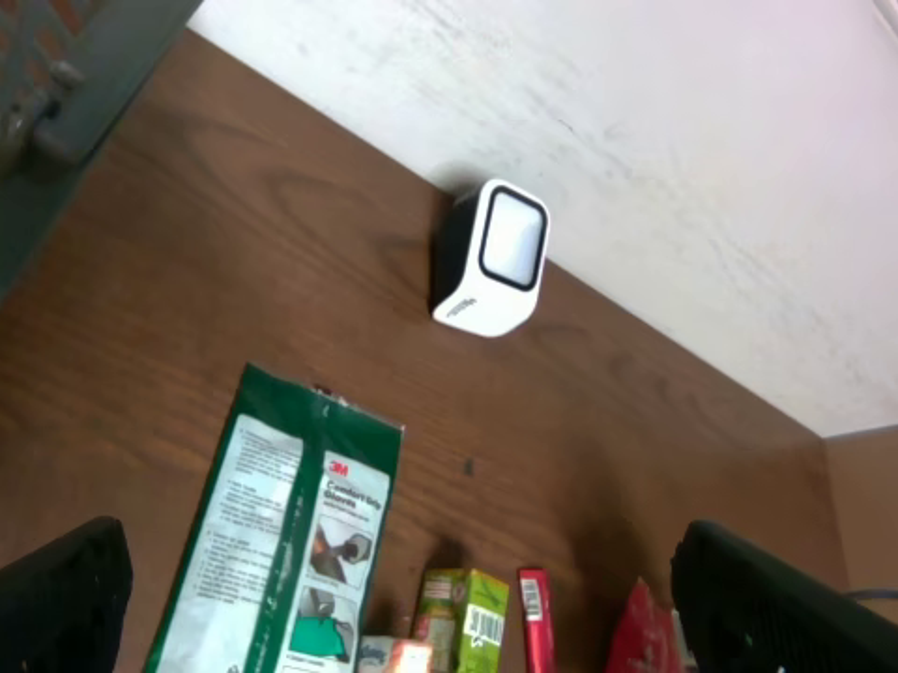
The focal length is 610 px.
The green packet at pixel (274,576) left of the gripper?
yes
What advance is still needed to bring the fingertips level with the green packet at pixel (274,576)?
21.1 centimeters
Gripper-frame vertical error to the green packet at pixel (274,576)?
23.7 centimeters down
